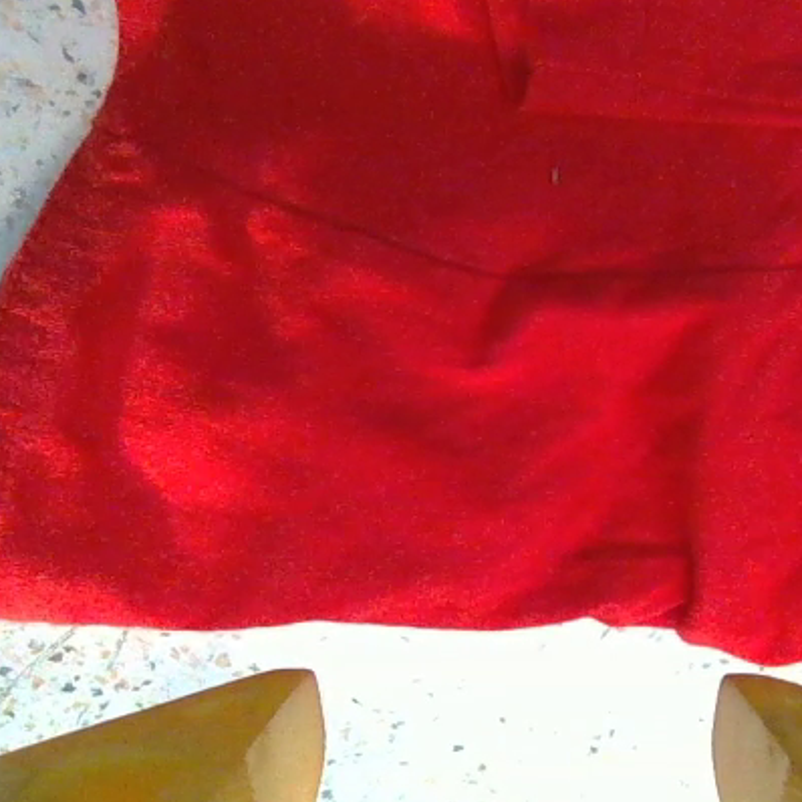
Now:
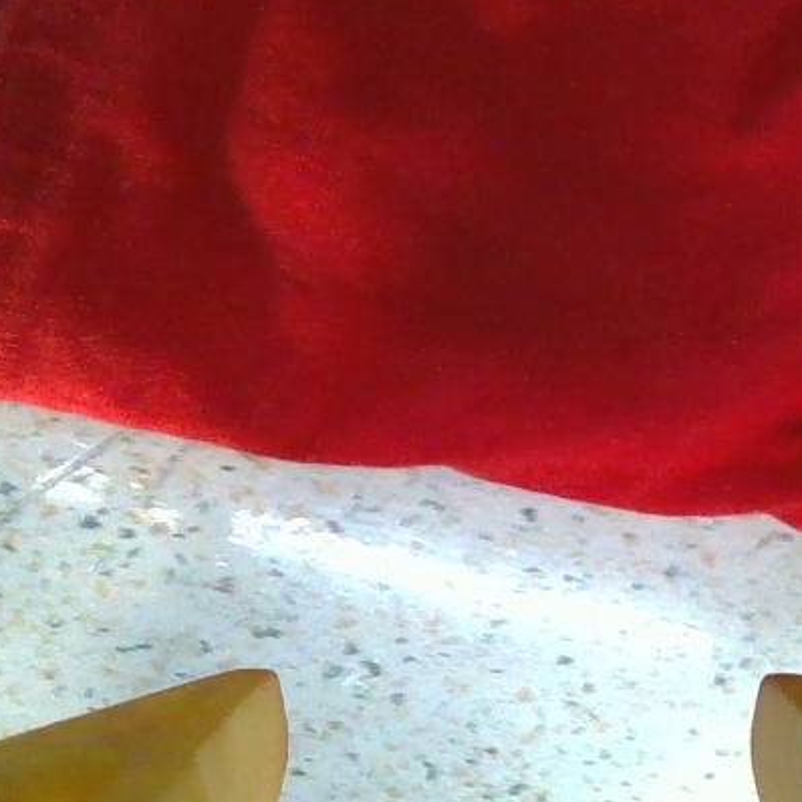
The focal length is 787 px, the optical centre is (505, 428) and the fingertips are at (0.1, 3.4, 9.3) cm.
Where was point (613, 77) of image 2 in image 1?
[375, 351]
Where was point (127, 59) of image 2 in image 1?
[45, 403]
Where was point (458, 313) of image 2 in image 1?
[300, 517]
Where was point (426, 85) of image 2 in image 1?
[244, 379]
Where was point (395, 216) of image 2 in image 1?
[241, 463]
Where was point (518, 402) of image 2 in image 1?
[359, 569]
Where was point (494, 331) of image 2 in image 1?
[329, 525]
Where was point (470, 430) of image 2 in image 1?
[329, 592]
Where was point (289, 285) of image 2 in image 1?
[176, 516]
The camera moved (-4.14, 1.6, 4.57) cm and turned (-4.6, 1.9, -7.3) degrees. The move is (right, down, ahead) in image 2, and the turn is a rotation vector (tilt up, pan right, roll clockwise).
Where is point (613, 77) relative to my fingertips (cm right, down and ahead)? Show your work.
In image 1: (375, 351)
Lens distortion: small
Corrected for the turn = (375, 351) rotated by (4.6, -1.9, 7.3) degrees = (361, 268)
Disparity in x = 361 − 613 = -252 px
Pixels from centre = 361 − 505 = -144 px
Depth = (focal length × move right − pixels from centre × move ahead) ÷ disparity = (787 × (-4.14) − (-144) × 4.57) ÷ (-252) = (-3258.18 − (-658.08)) ÷ (-252) = -2600.1 ÷ (-252) = 10.3 cm
Right of the camera = (x − centre x) × depth ÷ focal length = (613 − 505) × 10.3 ÷ 787 = 1.4 cm
Down from the camera = (y − centre y) × depth ÷ focal length = (77 − 428) × 10.3 ÷ 787 = -4.6 cm
Offset = (right, down, depth) − fingertips = (1.4, -4.6, 10.3) − (0.1, 3.4, 9.3) = (1.3, -8.0, 1.0) cm
Between the fingers? no
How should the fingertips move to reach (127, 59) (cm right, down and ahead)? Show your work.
In image 1: (45, 403)
Lens distortion: small
Corrected for the turn = (45, 403) rotated by (4.6, -1.9, 7.3) degrees = (16, 277)
Disparity in y = 277 − 59 = 218 px
Pixels from centre = 277 − 428 = -151 px
Depth = (focal length × move down − pixels from centre × move ahead) ÷ disparity = (787 × 1.6 − (-151) × 4.57) ÷ 218 = (1259.2 − (-690.07)) ÷ 218 = 1949.27 ÷ 218 = 8.9 cm
Right of the camera = (x − centre x) × depth ÷ focal length = (127 − 505) × 8.9 ÷ 787 = -4.3 cm
Down from the camera = (y − centre y) × depth ÷ focal length = (59 − 428) × 8.9 ÷ 787 = -4.2 cm
Offset = (right, down, depth) − fingertips = (-4.3, -4.2, 8.9) − (0.1, 3.4, 9.3) = (-4.4, -7.6, -0.4) cm
Between the fingers? no
